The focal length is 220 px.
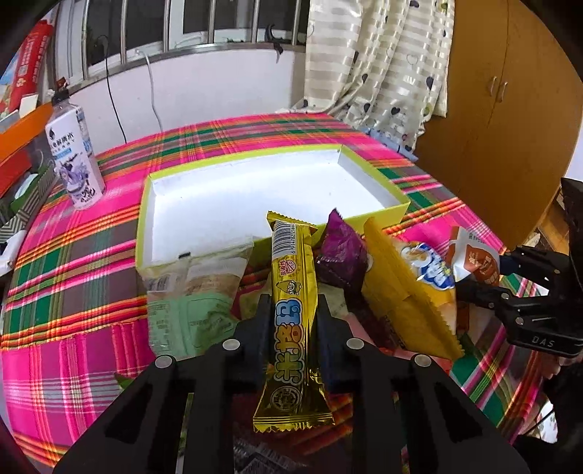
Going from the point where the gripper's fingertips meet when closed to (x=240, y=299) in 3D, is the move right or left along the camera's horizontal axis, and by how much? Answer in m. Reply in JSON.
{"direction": "left", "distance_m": 0.038}

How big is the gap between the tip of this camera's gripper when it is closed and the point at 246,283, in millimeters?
61

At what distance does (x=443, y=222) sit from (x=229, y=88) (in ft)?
2.309

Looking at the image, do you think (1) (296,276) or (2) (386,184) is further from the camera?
(2) (386,184)

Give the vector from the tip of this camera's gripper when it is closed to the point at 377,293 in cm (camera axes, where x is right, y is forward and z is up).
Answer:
(5.8, 0.7, 0.3)

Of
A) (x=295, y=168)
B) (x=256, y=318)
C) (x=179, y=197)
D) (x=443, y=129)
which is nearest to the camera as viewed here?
(x=256, y=318)

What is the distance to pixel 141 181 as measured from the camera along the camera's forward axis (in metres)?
0.277

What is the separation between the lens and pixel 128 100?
443 millimetres

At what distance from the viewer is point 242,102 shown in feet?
2.073

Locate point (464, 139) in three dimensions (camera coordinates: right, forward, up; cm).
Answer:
(76.6, 67.8, 46.3)

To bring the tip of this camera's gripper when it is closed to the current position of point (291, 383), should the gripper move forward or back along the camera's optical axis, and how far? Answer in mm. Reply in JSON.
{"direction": "back", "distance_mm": 48}

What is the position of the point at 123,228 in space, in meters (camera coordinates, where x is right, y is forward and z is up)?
(-0.196, 0.211, 0.020)

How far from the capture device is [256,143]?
377 millimetres

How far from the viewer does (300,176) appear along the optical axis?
0.970 ft

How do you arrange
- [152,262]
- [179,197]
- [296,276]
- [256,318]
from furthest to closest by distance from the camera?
[179,197], [152,262], [296,276], [256,318]

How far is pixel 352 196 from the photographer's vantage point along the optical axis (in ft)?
0.907

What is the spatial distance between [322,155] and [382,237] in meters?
0.219

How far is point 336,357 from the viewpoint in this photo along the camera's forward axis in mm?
73

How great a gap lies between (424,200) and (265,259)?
0.268 metres

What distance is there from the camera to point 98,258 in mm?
178

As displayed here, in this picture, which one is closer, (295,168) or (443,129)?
(295,168)

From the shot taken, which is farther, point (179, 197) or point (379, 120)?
point (379, 120)

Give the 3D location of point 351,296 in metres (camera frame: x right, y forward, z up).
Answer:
(0.047, 0.164, -0.040)

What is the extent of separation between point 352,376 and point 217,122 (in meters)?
0.568

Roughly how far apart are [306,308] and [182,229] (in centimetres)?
16.6

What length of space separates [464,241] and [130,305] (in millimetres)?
292

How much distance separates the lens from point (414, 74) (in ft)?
1.993
